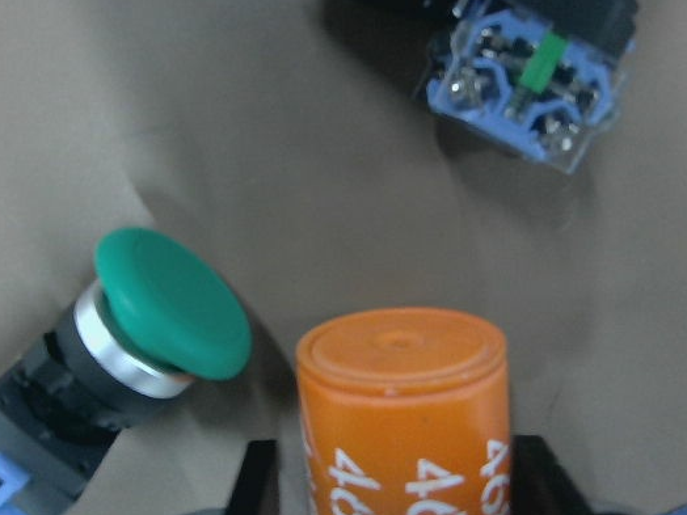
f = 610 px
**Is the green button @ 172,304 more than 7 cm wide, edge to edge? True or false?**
false

